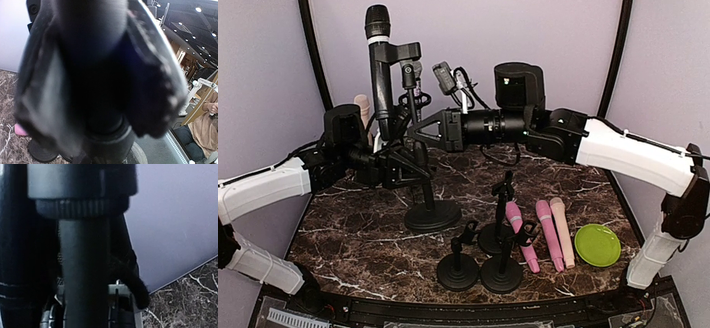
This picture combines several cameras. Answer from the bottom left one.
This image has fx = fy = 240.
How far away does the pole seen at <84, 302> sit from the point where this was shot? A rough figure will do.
around 5 cm
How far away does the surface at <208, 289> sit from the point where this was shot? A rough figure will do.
around 60 cm
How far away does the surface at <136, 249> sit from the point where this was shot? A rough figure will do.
around 67 cm
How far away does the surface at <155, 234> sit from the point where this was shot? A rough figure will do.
around 66 cm
